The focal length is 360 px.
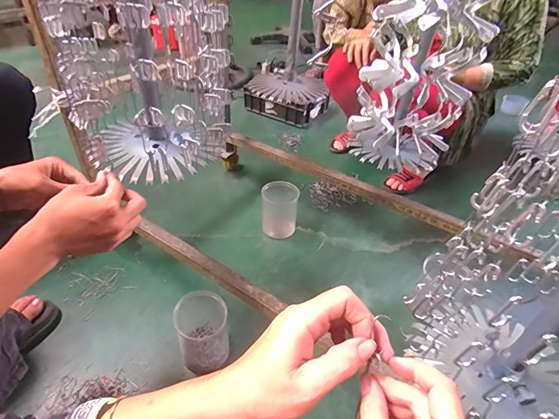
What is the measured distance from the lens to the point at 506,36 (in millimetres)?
1111

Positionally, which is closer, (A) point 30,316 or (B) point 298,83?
(A) point 30,316

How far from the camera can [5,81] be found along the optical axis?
2.930ft

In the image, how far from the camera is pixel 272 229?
1.055 metres

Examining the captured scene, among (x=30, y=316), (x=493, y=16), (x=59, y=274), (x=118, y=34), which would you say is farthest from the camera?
(x=493, y=16)

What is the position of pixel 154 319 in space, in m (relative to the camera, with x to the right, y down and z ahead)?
(-0.285, 0.251, 0.820)

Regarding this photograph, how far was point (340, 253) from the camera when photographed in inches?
40.15

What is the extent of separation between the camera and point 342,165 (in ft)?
4.834

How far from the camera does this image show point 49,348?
759 millimetres

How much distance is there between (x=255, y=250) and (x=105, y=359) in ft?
1.450

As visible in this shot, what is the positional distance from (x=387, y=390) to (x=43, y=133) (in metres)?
1.514

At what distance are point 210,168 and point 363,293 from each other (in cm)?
68.0

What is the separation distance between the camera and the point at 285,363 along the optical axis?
234 mm

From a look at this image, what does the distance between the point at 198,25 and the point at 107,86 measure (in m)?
0.241

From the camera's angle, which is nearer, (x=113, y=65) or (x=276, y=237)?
(x=113, y=65)

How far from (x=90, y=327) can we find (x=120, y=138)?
46.9cm

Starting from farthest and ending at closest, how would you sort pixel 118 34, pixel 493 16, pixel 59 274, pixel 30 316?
pixel 493 16 > pixel 59 274 > pixel 30 316 > pixel 118 34

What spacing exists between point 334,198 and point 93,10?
87.3 centimetres

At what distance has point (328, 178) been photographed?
1.051 meters

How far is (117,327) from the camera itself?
808 mm

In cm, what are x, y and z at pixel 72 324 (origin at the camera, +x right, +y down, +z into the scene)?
(-46.6, 25.8, 80.9)

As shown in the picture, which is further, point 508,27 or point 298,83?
point 508,27

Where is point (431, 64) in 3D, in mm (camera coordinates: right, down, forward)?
(271, -260, 643)
